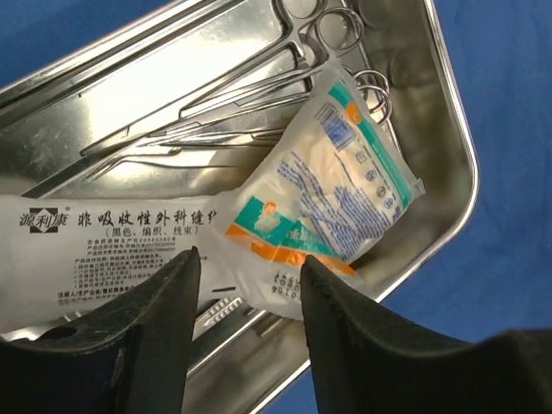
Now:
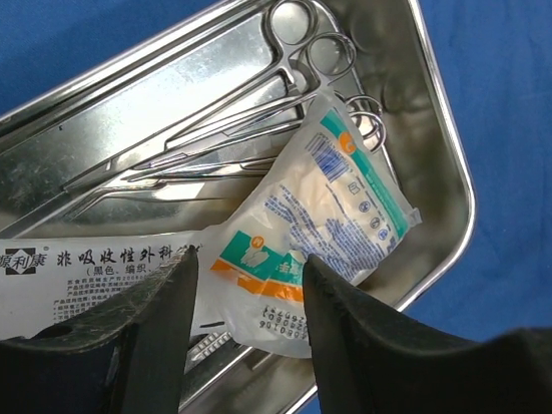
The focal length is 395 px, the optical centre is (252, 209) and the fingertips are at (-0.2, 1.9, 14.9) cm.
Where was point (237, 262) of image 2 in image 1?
[250, 228]
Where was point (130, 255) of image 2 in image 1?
[147, 217]
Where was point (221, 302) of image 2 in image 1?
[234, 267]
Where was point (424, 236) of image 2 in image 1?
[427, 207]
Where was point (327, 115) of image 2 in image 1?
[334, 86]
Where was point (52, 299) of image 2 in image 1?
[73, 258]
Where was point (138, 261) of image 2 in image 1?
[154, 224]
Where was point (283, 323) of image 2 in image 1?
[293, 288]
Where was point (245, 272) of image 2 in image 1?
[258, 237]
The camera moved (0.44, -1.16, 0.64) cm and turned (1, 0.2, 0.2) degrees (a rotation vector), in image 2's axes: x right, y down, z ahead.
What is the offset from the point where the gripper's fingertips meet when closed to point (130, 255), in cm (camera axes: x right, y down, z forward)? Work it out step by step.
Same point in image 1: (147, 217)
Lens distortion: small
With the camera's turn undone = (147, 217) rotated by (-1, -0.2, -0.2) degrees = (146, 224)
Parallax in y = 224 − 255 = -31 px
Pixels from centre = 224 − 209 = 15 px
Depth = (focal length × move down − pixels from centre × move ahead) / parallax = (395 × (-1.16) − 15 × 0.64) / (-31) = (-458.2 − 9.6) / (-31) = -467.8 / (-31) = 15.1 cm
Right of the camera = (x − centre x) × depth / focal length = (130 − 252) × 15.1 / 395 = -4.7 cm
Down from the camera = (y − centre y) × depth / focal length = (255 − 209) × 15.1 / 395 = 1.8 cm
From the fingertips = (right, down, depth) − fingertips = (-4.7, 1.8, 15.1) − (-0.2, 1.9, 14.9) = (-4.5, -0.1, 0.2) cm
Between the fingers? maybe
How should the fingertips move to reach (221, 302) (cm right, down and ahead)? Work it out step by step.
Same point in image 1: (234, 267)
Lens distortion: small
With the camera's turn undone = (234, 267) rotated by (-1, -0.2, -0.2) degrees = (233, 274)
Parallax in y = 274 − 302 = -28 px
Pixels from centre = 274 − 209 = 65 px
Depth = (focal length × move down − pixels from centre × move ahead) / parallax = (395 × (-1.16) − 65 × 0.64) / (-28) = (-458.2 − 41.6) / (-28) = -499.8 / (-28) = 17.9 cm
Right of the camera = (x − centre x) × depth / focal length = (221 − 252) × 17.9 / 395 = -1.4 cm
Down from the camera = (y − centre y) × depth / focal length = (302 − 209) × 17.9 / 395 = 4.2 cm
From the fingertips = (right, down, depth) − fingertips = (-1.4, 4.2, 17.9) − (-0.2, 1.9, 14.9) = (-1.2, 2.3, 3.0) cm
Between the fingers? no
